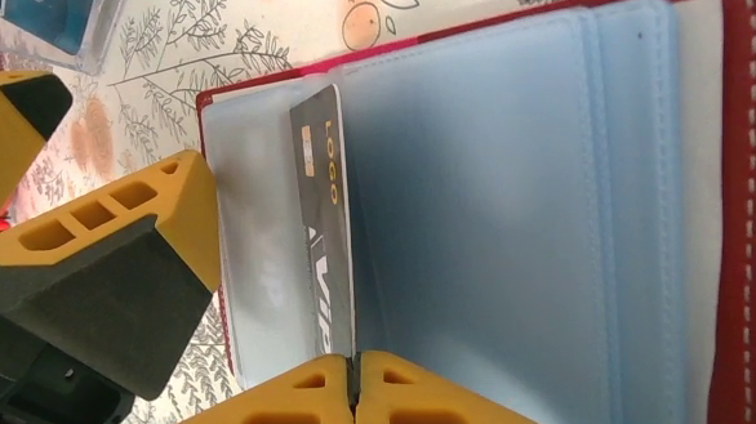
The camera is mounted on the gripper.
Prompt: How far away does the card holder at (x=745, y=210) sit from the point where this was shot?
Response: 0.067 m

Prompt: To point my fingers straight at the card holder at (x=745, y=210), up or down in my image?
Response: up

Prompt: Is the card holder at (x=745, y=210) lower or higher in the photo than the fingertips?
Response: higher

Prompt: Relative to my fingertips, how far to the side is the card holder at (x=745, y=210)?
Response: 0.052 m to the right

